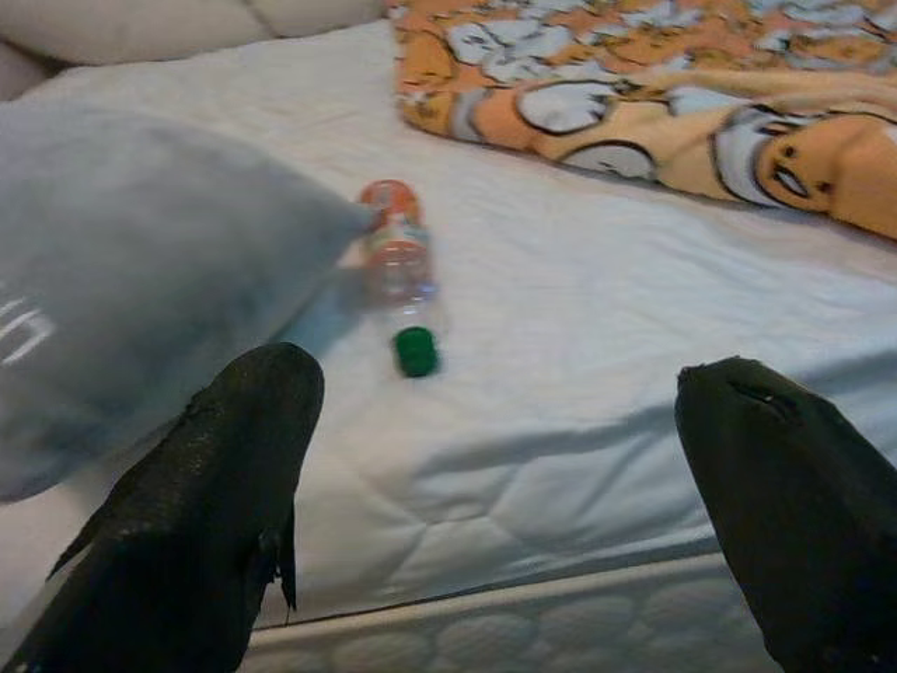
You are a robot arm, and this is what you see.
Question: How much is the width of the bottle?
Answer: 4.9 centimetres.

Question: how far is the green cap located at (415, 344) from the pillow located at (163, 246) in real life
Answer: 16.2 centimetres.

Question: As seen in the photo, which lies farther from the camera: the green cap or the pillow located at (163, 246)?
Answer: The green cap.

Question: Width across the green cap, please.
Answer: 2.6 centimetres.

